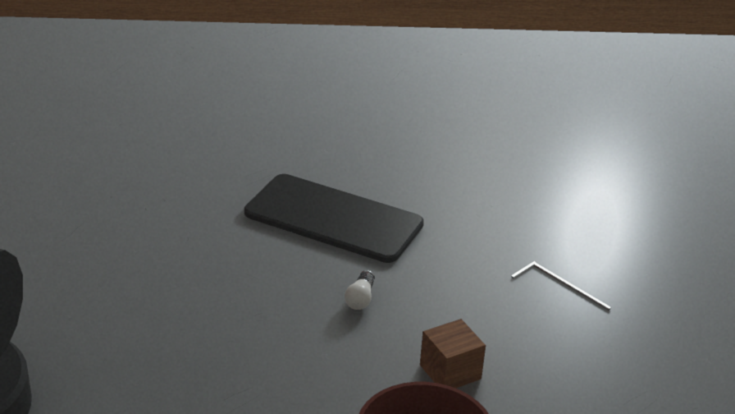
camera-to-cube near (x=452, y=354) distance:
93.7 cm
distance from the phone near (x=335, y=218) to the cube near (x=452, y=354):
23.6 cm
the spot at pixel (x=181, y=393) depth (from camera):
94.0 cm
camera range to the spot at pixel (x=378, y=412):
80.9 cm
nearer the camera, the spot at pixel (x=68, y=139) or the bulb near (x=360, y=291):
the bulb near (x=360, y=291)
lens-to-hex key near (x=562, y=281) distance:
107.4 cm
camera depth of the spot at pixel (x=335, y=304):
103.7 cm
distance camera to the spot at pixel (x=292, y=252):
109.4 cm
